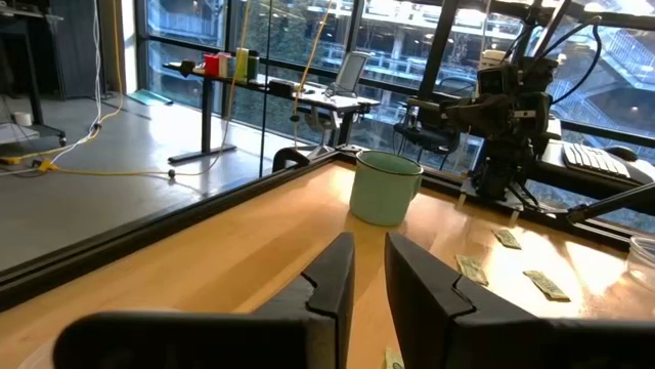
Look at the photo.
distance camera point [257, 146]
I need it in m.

3.62 m

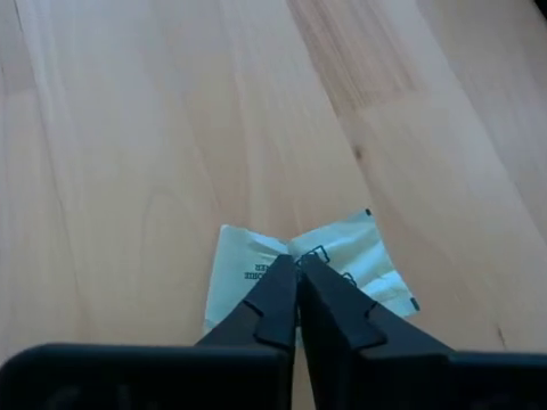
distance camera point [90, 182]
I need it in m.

0.11 m

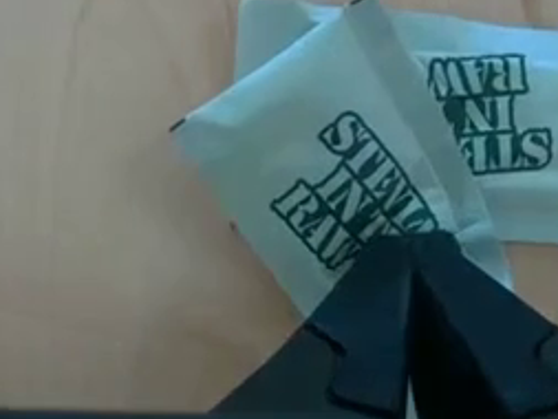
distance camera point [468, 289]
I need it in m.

0.08 m

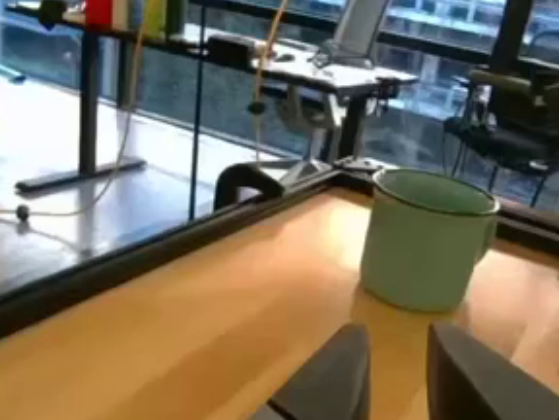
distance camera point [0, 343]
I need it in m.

0.41 m

